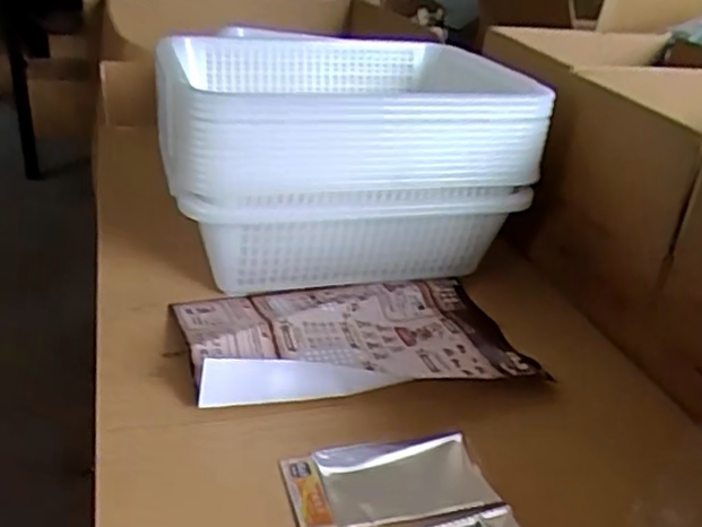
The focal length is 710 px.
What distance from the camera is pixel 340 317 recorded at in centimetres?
65.3

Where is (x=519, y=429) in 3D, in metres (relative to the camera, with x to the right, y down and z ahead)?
(0.131, 0.129, 0.549)

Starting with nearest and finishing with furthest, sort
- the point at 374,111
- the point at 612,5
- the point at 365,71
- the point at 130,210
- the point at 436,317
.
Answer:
the point at 374,111 → the point at 436,317 → the point at 365,71 → the point at 130,210 → the point at 612,5

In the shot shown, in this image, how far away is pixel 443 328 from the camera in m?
0.663

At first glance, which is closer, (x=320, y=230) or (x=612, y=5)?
(x=320, y=230)

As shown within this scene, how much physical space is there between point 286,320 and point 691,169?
36.1 cm

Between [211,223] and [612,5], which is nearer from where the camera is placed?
[211,223]

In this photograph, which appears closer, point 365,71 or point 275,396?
point 275,396

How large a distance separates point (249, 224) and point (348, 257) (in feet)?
0.379

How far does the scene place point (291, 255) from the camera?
65.9cm

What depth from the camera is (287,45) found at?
0.895 meters

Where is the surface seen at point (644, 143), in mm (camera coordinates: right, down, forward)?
(253, -104, 608)

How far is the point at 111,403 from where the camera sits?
21.56 inches

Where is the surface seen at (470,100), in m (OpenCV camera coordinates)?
(0.103, -0.140, 0.605)

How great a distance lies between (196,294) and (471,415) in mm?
300

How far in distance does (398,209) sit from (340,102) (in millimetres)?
118

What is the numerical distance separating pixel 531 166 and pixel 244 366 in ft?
1.162

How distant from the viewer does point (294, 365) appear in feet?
1.762

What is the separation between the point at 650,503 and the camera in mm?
486

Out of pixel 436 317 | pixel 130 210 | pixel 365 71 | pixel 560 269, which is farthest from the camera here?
pixel 130 210

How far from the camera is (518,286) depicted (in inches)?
30.27

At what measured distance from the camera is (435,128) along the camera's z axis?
626 millimetres

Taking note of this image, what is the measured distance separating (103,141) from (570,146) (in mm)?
800
